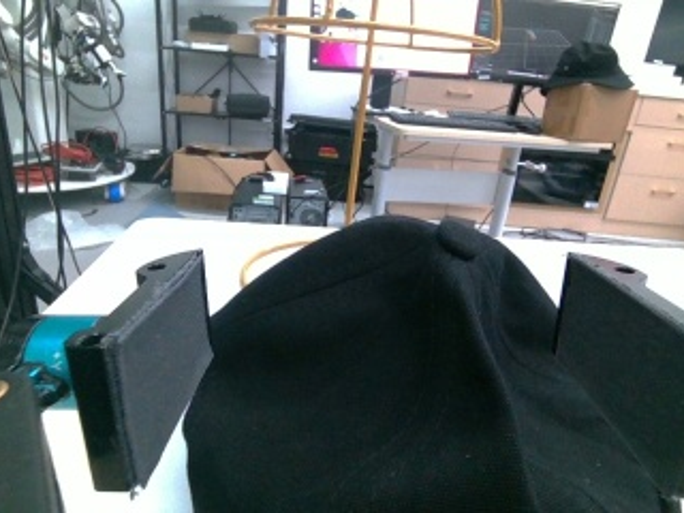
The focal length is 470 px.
> Where along the depth axis is the black cap @ x=420, y=375, counting from the camera?
14 cm
